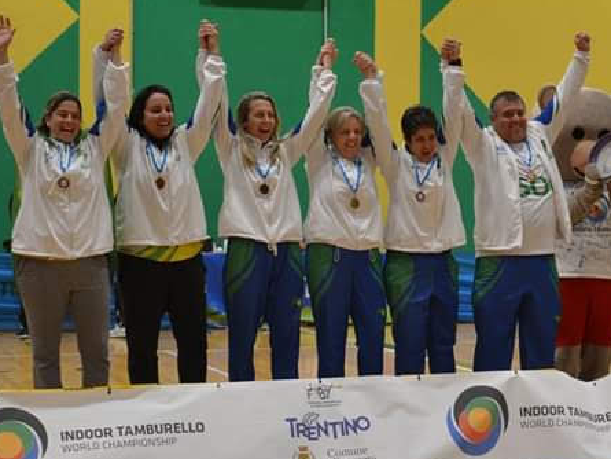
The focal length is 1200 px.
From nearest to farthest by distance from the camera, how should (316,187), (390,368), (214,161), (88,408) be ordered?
1. (88,408)
2. (316,187)
3. (390,368)
4. (214,161)

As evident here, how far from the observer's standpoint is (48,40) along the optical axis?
1194 centimetres

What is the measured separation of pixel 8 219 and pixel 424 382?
7866 mm

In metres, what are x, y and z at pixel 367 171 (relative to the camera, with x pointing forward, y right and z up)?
(5.62, 0.29, 0.27)

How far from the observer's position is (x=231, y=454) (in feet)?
15.7

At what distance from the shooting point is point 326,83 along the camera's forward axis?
561cm

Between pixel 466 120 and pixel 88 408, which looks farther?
pixel 466 120

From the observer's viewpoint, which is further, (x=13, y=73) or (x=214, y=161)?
(x=214, y=161)

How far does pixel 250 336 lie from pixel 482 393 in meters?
1.08

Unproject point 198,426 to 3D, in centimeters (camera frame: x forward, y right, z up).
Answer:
(475, -42, -77)

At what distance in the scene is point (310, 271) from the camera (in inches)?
217

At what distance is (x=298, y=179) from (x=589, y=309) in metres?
6.68

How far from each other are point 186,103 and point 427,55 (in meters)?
2.66

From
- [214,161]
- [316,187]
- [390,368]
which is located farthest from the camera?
[214,161]

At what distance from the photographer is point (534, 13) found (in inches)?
517

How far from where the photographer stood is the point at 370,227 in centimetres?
551

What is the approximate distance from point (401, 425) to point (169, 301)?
45.9 inches

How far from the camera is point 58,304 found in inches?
203

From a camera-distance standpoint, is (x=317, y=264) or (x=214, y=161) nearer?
(x=317, y=264)

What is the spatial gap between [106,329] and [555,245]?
2210 mm

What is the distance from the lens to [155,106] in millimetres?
5381

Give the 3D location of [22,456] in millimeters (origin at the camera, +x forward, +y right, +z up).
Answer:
(4571, -1050, -845)

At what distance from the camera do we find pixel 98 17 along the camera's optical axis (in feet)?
39.4
